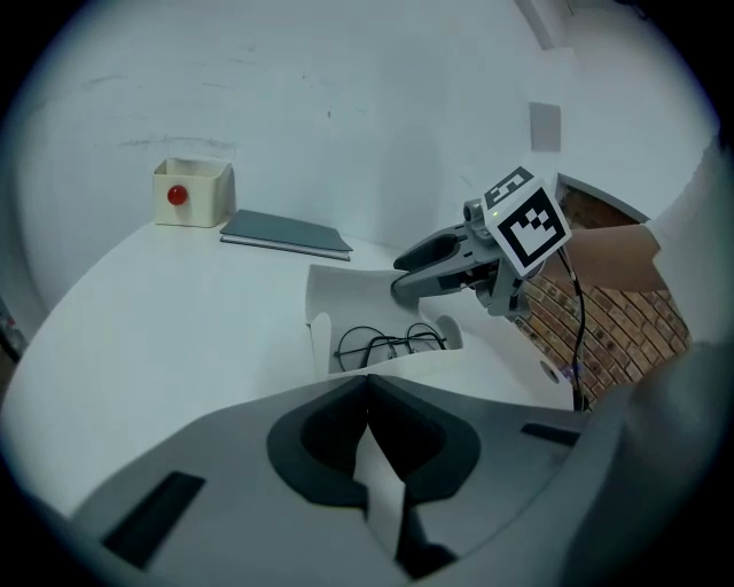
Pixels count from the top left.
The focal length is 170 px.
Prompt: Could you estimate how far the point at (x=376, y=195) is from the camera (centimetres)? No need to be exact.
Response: 43 centimetres

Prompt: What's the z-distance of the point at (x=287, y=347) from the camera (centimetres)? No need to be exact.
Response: 14 centimetres

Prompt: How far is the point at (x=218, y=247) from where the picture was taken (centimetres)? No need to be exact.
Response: 21 centimetres

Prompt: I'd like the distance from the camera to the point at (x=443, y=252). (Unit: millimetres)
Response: 233 millimetres

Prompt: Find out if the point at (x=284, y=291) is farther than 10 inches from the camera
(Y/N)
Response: N

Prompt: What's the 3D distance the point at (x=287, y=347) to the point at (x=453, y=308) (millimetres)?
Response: 302 millimetres

